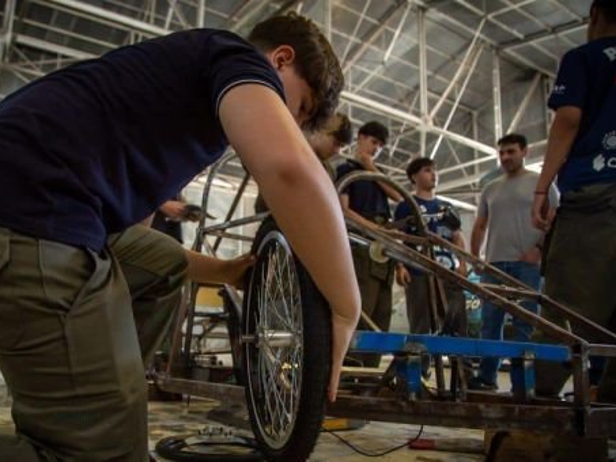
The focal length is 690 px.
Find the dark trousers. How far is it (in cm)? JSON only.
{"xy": [373, 298], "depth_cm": 441.5}
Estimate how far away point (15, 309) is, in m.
1.64
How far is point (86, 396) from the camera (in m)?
1.64
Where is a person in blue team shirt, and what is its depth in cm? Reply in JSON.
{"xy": [371, 216], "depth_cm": 451.5}
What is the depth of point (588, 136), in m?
3.30
